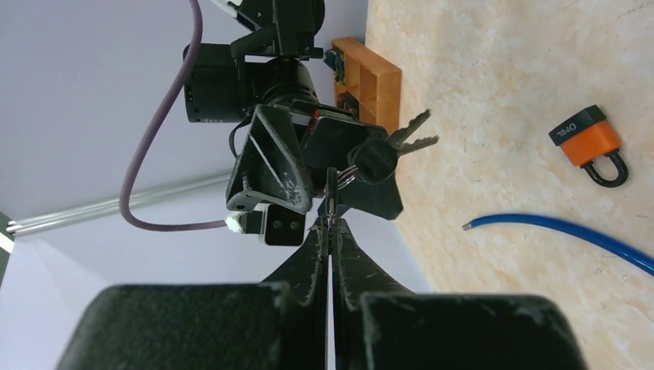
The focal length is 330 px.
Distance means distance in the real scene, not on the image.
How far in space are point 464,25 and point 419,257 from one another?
489 millimetres

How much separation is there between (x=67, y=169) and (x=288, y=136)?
866 mm

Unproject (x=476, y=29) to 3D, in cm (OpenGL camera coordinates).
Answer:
(18.1, 19.5, -41.5)

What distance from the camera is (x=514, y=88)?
0.381 metres

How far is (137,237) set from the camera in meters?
0.849

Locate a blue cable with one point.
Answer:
(556, 225)

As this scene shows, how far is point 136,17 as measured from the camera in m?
0.634

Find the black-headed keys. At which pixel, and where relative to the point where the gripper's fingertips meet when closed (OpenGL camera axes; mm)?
(375, 159), offset (27, 36, -60)

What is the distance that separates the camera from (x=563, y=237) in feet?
1.211

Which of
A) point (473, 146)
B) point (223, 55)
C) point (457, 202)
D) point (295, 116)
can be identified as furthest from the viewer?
point (457, 202)

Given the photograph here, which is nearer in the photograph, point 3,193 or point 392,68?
point 392,68

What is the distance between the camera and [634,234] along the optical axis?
29.7 cm

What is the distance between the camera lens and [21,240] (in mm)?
845

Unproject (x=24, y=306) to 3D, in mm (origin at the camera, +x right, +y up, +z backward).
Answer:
(-687, -270, -735)

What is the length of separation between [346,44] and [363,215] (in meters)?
0.423

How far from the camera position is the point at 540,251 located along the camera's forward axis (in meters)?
0.407

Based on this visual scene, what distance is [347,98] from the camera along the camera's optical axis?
0.762 meters

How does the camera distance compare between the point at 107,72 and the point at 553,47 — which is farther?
the point at 107,72

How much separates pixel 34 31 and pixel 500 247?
0.878 m
